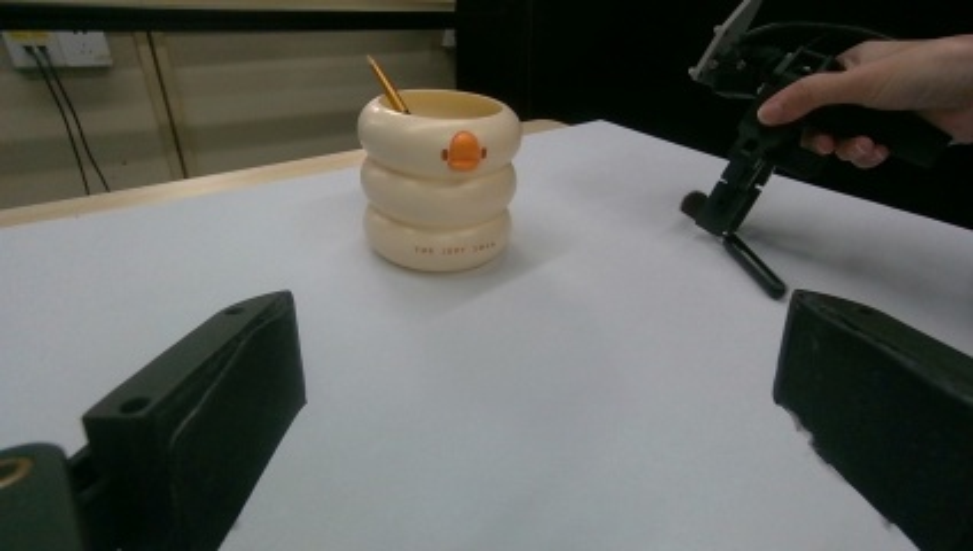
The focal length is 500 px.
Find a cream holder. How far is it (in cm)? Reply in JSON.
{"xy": [441, 150], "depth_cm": 27.4}
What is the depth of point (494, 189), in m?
0.306
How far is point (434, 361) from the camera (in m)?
0.252
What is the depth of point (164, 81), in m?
1.272
